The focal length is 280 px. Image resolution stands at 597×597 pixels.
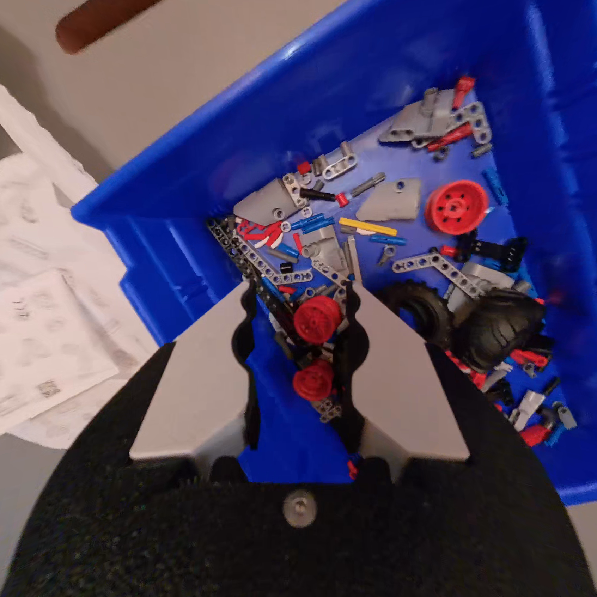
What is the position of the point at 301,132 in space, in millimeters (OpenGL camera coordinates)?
(1, 82, -148)

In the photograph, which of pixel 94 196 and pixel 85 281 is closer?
pixel 94 196

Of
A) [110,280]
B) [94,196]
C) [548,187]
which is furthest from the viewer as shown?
[110,280]

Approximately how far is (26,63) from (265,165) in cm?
19.4

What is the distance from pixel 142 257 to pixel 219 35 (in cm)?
15.2

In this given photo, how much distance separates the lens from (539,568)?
0.043m

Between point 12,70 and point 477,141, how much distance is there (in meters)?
0.315

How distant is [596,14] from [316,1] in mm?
139

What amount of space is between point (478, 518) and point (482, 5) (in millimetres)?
169

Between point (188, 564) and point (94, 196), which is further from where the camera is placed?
point (94, 196)

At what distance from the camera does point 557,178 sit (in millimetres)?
142

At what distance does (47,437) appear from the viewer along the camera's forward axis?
22.6 centimetres

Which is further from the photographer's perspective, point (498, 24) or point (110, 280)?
point (110, 280)

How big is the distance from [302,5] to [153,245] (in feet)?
0.543

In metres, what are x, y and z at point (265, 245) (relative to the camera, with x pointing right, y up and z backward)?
(-0.025, 0.039, -0.215)

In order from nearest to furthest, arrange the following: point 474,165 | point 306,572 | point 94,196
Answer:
1. point 306,572
2. point 94,196
3. point 474,165

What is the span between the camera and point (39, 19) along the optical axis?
0.200 m

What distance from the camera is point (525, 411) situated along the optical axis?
0.211 meters

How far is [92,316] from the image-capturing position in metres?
0.212

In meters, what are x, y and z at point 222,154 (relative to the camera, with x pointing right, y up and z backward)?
(-0.034, 0.064, -0.132)

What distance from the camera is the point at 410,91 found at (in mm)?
161

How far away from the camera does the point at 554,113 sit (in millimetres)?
130

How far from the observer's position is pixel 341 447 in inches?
9.84
